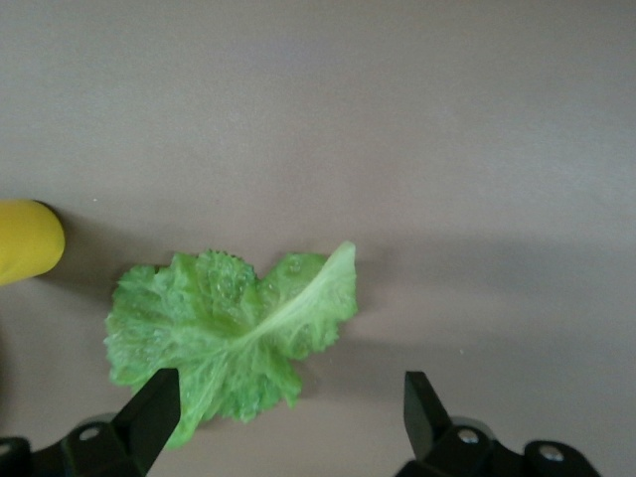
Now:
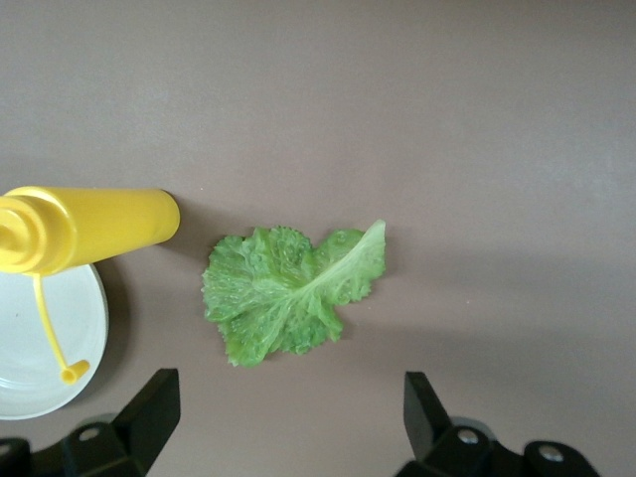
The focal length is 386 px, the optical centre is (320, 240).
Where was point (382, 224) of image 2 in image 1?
[350, 248]
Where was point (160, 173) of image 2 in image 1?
[34, 178]
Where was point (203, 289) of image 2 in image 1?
[106, 341]
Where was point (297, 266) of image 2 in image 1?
[237, 305]
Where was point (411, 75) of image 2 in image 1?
[386, 38]
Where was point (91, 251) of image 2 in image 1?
out of view
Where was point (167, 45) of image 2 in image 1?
out of view
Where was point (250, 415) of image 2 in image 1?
out of view
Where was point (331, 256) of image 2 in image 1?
[281, 292]
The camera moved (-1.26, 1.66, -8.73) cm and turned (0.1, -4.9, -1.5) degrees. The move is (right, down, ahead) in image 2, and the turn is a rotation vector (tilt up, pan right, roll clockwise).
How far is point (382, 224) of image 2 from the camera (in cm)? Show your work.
Same point in image 1: (350, 248)
Lens distortion: small
Without the rotation = (350, 248) rotated by (-0.1, 4.9, 1.5) degrees = (383, 250)
Disparity in y = 250 − 224 = 26 px
Pixels from centre = 250 − 240 = 10 px
Depth = (focal length × move down − pixels from centre × move ahead) / disparity = (386 × 1.66 − 10 × (-8.73)) / 26 = (640.76 − (-87.3)) / 26 = 728.06 / 26 = 28.0 cm
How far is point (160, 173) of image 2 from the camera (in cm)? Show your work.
Same point in image 1: (34, 178)
Lens distortion: small
Without the rotation = (34, 178) rotated by (-0.1, 4.9, 1.5) degrees = (84, 176)
Disparity in x = 84 − 160 = -76 px
Pixels from centre = 84 − 320 = -236 px
Depth = (focal length × move right − pixels from centre × move ahead) / disparity = (386 × (-1.26) − (-236) × (-8.73)) / (-76) = (-486.36 − 2060.28) / (-76) = -2546.64 / (-76) = 33.5 cm
